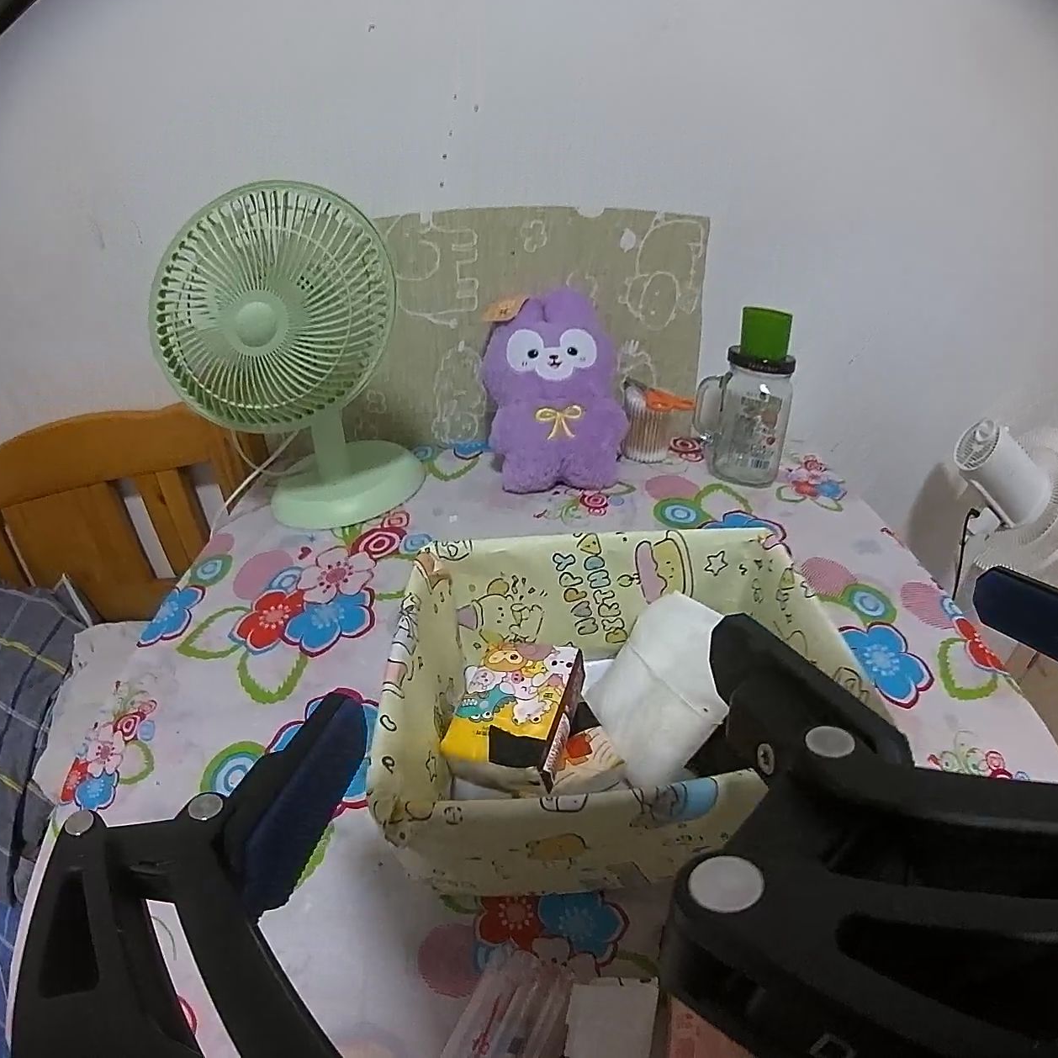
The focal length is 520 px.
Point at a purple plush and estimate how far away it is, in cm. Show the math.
Position in the image: (549, 365)
Edges: (493, 398), (613, 385)
Size in pixels = √((613 − 493)² + (398 − 385)²) = 121 px
True size ≈ 12.2 cm
Distance from the camera = focal length × true size / size in pixels = 520 × 12.2 / 121 = 52.4 cm
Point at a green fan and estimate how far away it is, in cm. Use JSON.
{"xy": [273, 296], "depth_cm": 30.0}
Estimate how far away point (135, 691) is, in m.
0.276
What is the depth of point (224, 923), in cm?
4.2
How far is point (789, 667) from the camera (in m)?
0.079
